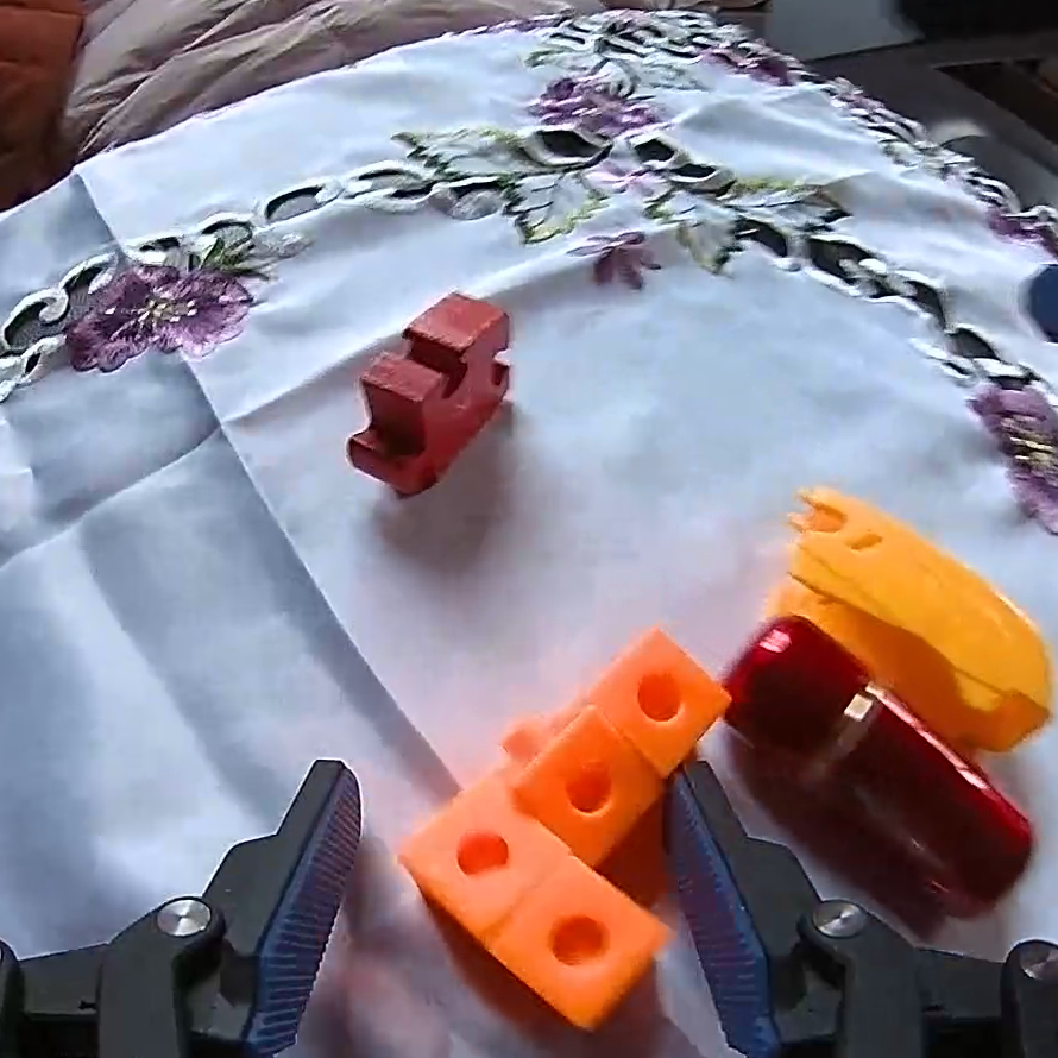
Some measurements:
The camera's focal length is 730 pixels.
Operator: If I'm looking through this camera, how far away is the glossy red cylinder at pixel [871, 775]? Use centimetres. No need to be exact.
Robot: Looking through the camera, the glossy red cylinder at pixel [871, 775] is about 11 cm away.
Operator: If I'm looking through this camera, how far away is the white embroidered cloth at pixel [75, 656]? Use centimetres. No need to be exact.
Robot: Looking through the camera, the white embroidered cloth at pixel [75, 656] is about 13 cm away.
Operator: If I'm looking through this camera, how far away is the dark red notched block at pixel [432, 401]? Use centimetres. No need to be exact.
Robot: Looking through the camera, the dark red notched block at pixel [432, 401] is about 14 cm away.
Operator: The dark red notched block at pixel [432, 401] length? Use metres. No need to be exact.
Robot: Judging from the image, the dark red notched block at pixel [432, 401] is about 0.05 m long.
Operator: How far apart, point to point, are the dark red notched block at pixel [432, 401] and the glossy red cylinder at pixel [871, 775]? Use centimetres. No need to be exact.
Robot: The Euclidean distance from the dark red notched block at pixel [432, 401] to the glossy red cylinder at pixel [871, 775] measures 11 cm.
